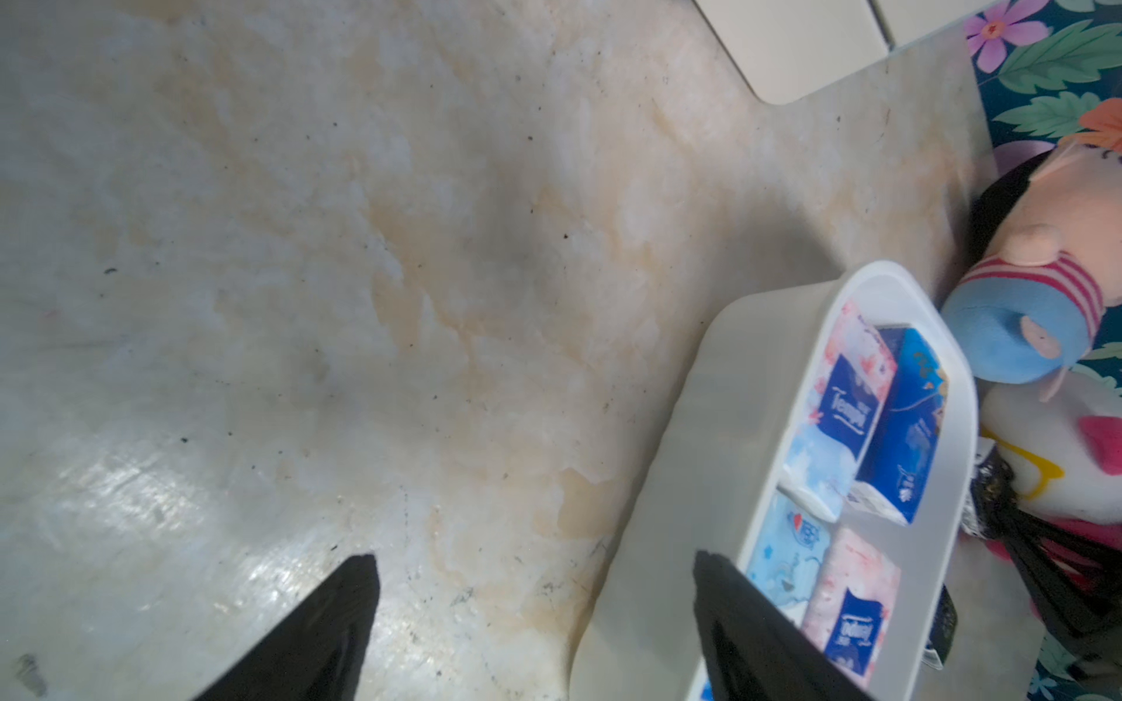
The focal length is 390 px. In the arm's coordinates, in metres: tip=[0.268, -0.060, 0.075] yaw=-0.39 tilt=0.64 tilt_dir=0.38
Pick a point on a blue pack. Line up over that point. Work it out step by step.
Blue pack: at (886, 490)
Where the gripper would land: (467, 486)
Gap right in the image ≈ 0.165 m
Gap up in the image ≈ -0.010 m
Image right, in the arm's axes = (cos(yaw), sin(yaw)) = (cos(-0.39), sin(-0.39)) = (0.925, -0.380)
Image up, in the arm's axes = (-sin(yaw), cos(yaw)) = (0.380, 0.925)
Move = gap right × image right + gap up × image up = 0.165 × (0.925, -0.380) + (-0.010) × (0.380, 0.925) = (0.149, -0.072) m
New position = tip + move = (0.268, -0.060) + (0.149, -0.072) = (0.417, -0.132) m
Length of the move = √(0.149² + (-0.072)²) = 0.165 m
Lined up before the move (within 0.02 m)? 0.165 ≥ 0.02, so no
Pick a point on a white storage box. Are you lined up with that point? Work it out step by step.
White storage box: at (726, 439)
Where the gripper would land: (467, 486)
Gap right in the image ≈ 0.092 m
Gap up in the image ≈ 0.015 m
Image right, in the arm's axes = (cos(yaw), sin(yaw)) = (cos(-0.39), sin(-0.39)) = (0.925, -0.380)
Image up, in the arm's axes = (-sin(yaw), cos(yaw)) = (0.380, 0.925)
Move = gap right × image right + gap up × image up = 0.092 × (0.925, -0.380) + 0.015 × (0.380, 0.925) = (0.091, -0.021) m
New position = tip + move = (0.268, -0.060) + (0.091, -0.021) = (0.359, -0.081) m
Length of the move = √(0.091² + (-0.021)²) = 0.093 m
Lined up (within 0.02 m)? 0.093 ≥ 0.02, so no
